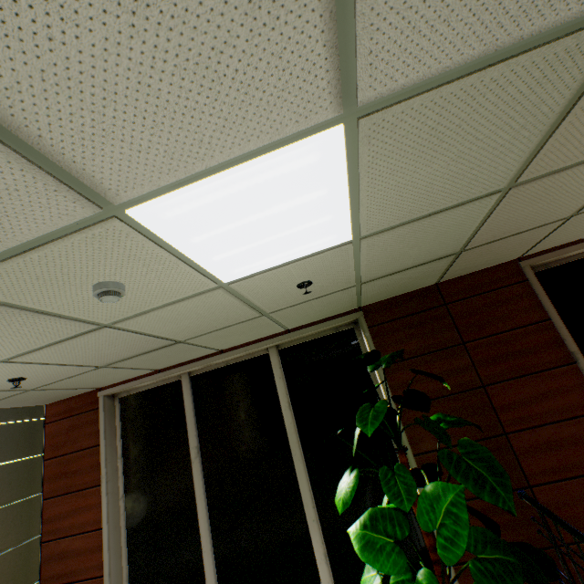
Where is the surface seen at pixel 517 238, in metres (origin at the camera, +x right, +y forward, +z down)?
(2.22, 2.87, -0.52)

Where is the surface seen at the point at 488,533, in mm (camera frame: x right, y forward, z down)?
(1317, 1956, 1617)

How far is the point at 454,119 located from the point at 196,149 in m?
1.05

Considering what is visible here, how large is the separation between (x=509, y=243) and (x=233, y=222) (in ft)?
9.48

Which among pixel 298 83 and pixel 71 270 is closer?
pixel 298 83

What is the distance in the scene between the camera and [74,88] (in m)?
0.77

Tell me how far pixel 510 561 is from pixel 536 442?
1726 millimetres

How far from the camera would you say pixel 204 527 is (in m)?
3.64

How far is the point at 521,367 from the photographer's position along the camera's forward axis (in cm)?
327

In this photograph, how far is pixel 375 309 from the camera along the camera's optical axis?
3.81 metres

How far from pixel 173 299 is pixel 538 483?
3.94 metres

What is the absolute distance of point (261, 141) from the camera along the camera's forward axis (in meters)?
1.07

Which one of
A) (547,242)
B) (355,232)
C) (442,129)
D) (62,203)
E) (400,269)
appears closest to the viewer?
(62,203)

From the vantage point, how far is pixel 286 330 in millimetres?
4000

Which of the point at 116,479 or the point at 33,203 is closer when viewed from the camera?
the point at 33,203

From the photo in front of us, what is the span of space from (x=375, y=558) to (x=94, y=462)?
400 centimetres

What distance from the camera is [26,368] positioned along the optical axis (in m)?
2.71

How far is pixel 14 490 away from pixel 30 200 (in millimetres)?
4864

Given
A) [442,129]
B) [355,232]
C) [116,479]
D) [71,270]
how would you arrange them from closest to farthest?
[442,129], [71,270], [355,232], [116,479]

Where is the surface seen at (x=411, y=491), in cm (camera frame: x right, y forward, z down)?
(85, 208, 142)

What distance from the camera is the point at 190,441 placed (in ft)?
13.1

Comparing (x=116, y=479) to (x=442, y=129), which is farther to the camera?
(x=116, y=479)

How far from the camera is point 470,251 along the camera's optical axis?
2.86 metres
